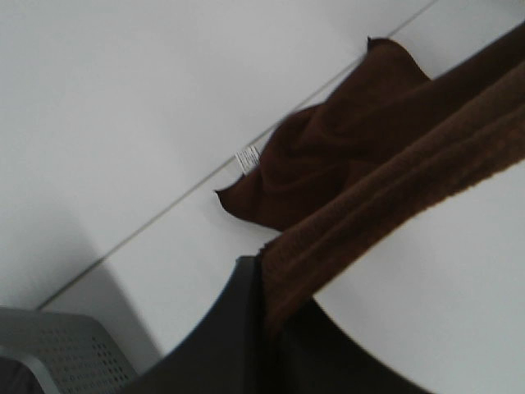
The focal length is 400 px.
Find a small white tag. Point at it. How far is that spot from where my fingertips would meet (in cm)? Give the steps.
Where the fingertips would meet: pixel (260, 285), depth ≈ 12.1 cm
Small white tag: pixel (247, 158), depth ≈ 50.6 cm
Forward = object depth - fingertip depth = 50.6 - 12.1 = 38.5 cm
Right of the fingertips ≈ -1.7 cm
Down from the fingertips ≈ -5.7 cm
Total distance = √(forward² + right² + down²) = √(38.5² + (-1.7)² + (-5.7)²) = 39.0 cm
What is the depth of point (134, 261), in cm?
49.5
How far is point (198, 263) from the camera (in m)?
0.48
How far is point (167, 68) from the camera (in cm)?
57.0
